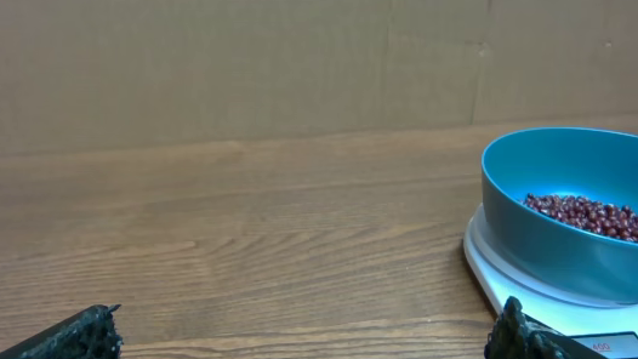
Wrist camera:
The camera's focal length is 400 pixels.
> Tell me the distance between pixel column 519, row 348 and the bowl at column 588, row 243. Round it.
18 cm.
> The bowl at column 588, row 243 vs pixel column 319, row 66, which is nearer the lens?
The bowl at column 588, row 243.
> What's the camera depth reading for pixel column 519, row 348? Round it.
9 cm.
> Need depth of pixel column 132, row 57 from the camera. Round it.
54 cm.
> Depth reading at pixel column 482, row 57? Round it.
59 cm.
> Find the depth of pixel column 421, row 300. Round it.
32 cm.
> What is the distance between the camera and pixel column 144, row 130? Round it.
59 cm.
